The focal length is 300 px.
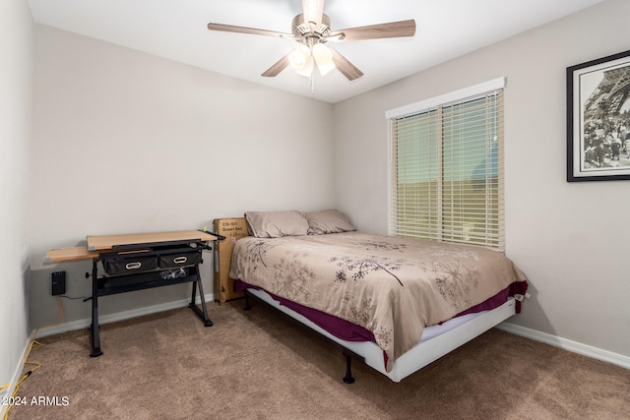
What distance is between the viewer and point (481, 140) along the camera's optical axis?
275 cm

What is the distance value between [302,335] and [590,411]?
1.74m

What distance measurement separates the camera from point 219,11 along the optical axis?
219 cm

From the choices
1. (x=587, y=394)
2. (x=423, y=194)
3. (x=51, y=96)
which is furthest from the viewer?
(x=423, y=194)

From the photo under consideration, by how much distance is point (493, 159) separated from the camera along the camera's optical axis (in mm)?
2668

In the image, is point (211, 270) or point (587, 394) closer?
point (587, 394)

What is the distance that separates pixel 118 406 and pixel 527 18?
3.67 metres

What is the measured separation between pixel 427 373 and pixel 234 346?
4.42 feet

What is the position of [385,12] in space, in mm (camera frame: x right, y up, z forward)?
(520, 1463, 2207)

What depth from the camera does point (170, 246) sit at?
8.25ft

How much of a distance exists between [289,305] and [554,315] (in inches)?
80.2

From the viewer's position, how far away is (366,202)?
3.84 metres

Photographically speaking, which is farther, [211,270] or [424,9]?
[211,270]

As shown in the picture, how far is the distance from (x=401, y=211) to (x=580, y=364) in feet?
6.43

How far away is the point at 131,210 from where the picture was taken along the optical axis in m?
2.78

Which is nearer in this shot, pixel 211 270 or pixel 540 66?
pixel 540 66

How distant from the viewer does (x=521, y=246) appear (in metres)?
2.46

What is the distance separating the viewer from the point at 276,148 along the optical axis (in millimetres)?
3775

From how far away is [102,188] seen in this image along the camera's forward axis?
2.65 meters

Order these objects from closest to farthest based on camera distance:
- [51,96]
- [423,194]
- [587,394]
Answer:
[587,394] → [51,96] → [423,194]

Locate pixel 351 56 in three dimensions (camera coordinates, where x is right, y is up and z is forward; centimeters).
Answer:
(35, 147, 287)

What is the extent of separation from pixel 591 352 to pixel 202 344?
111 inches

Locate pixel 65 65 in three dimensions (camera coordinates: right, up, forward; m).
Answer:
(-2.09, 1.21, 2.49)
